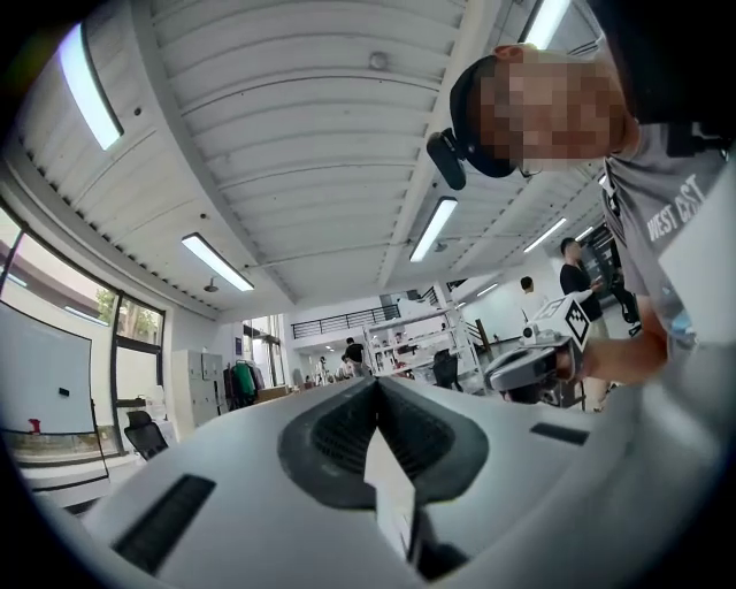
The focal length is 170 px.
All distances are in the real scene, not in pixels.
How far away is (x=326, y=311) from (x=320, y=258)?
3.238m

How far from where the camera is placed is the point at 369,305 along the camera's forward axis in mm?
5518

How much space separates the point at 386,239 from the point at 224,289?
9.602 feet

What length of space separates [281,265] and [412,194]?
2.063 m

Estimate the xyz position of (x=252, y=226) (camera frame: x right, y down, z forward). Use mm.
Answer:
(-1328, -750, 1633)

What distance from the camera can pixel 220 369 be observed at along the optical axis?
239.1 cm

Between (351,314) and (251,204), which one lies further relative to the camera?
(351,314)

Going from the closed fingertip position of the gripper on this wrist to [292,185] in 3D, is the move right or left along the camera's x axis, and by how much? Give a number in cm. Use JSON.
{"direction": "left", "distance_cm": 74.4}

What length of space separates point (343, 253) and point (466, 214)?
6.558ft

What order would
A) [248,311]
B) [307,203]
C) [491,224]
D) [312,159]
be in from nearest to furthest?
[312,159]
[307,203]
[491,224]
[248,311]

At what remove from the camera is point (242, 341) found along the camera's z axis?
4020 millimetres

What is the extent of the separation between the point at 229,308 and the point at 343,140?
394.7cm

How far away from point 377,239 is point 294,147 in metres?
1.640

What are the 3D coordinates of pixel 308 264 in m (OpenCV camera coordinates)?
(-0.997, -0.464, 2.622)

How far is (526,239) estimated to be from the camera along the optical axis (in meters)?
3.452

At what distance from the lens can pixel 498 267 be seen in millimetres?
4243

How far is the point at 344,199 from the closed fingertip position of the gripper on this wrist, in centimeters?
192.1

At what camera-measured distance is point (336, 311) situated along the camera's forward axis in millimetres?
5521

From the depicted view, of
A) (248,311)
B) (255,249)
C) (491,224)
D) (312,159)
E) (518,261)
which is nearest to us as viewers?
(312,159)

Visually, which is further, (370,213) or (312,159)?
(370,213)

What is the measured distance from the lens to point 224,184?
109.7cm

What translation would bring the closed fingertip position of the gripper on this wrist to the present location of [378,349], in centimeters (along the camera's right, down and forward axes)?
(11.2, 92.1, 282.8)

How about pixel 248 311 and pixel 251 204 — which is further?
pixel 248 311

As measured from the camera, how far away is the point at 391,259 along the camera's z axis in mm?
2934

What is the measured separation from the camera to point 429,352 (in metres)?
3.156

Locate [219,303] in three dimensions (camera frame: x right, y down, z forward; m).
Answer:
(-3.134, 0.200, 2.876)

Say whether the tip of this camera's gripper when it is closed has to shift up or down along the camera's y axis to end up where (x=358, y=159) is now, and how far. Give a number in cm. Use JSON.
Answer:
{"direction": "up", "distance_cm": 124.0}
